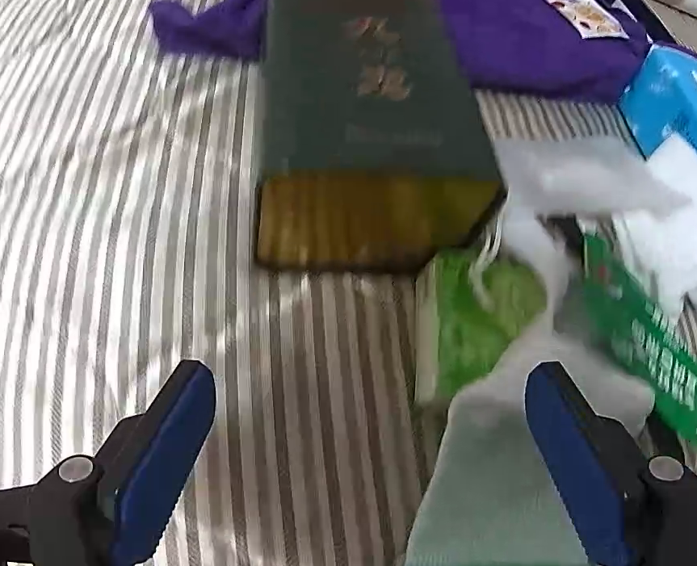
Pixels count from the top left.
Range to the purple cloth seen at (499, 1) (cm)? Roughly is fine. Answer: Roughly 32 centimetres from the viewpoint.
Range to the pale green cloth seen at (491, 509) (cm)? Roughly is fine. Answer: Roughly 15 centimetres from the viewpoint.
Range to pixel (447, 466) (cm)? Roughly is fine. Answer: Roughly 15 centimetres from the viewpoint.
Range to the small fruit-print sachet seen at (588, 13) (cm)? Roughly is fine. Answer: Roughly 33 centimetres from the viewpoint.
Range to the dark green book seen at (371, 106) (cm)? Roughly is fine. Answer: Roughly 15 centimetres from the viewpoint.
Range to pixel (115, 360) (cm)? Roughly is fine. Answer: Roughly 16 centimetres from the viewpoint.
